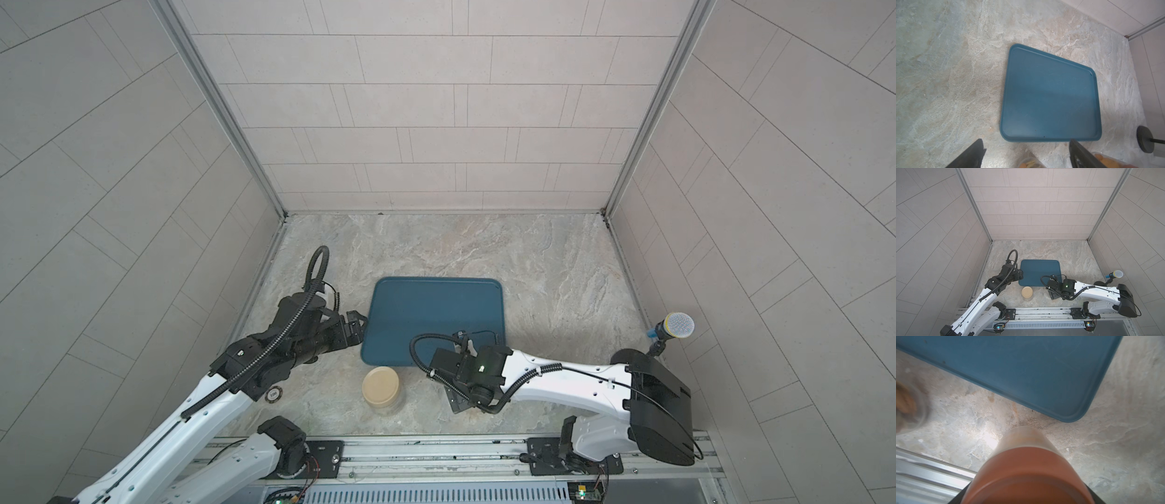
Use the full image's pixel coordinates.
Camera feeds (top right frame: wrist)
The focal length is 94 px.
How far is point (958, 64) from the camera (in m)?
0.230
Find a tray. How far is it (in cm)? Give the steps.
Position in the image: (1049, 94)
Opposite edges: (1050, 141), (1051, 54)
Size in the image = √((1051 − 1050)² + (141 − 54)²) = 87 px
Physical size ≈ 26.8 cm
Distance from the camera = focal length × physical size ÷ size in the image = 94 × 26.8 ÷ 87 = 29.0 cm
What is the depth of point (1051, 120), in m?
0.288
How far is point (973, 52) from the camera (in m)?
0.248
